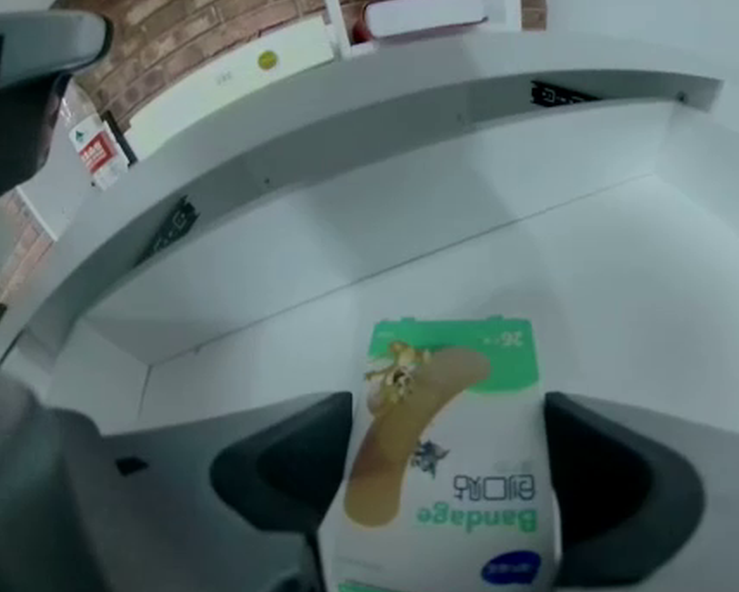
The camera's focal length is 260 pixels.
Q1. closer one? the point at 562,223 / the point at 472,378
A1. the point at 472,378

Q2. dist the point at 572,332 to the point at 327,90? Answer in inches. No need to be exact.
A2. about 7 inches

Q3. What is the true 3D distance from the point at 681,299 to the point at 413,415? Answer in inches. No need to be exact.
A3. about 7 inches

